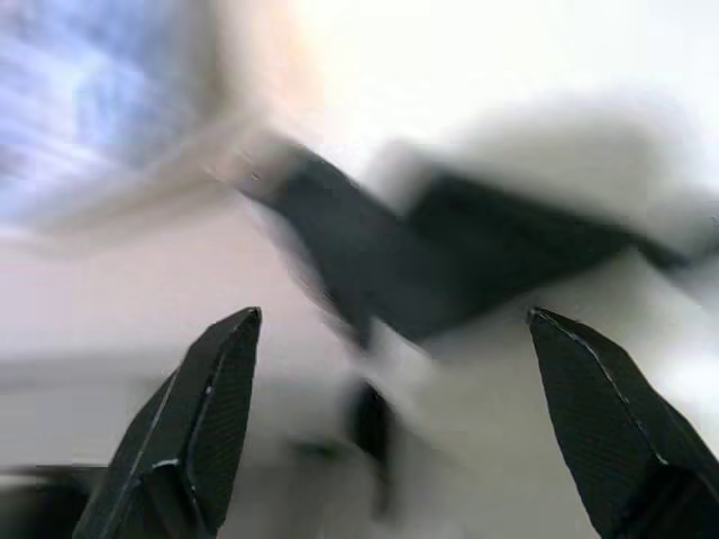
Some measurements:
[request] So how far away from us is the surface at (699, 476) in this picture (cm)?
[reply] 6.4 cm
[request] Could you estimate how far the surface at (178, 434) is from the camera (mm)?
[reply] 69 mm
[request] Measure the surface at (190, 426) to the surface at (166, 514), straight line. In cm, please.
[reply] 1.3 cm
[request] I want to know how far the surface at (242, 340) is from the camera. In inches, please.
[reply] 3.7 in
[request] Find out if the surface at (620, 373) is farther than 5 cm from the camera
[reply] yes
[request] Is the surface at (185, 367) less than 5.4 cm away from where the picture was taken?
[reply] no
